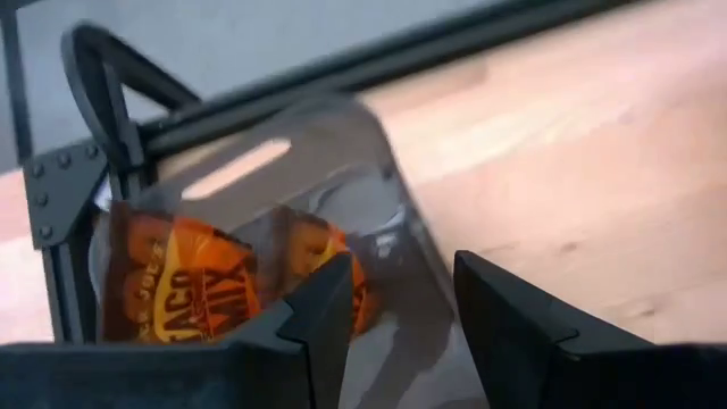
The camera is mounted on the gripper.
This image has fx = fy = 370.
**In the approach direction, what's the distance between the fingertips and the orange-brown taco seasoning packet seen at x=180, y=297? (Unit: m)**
0.027 m

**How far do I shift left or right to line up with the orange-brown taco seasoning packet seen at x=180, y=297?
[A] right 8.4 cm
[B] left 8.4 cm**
B

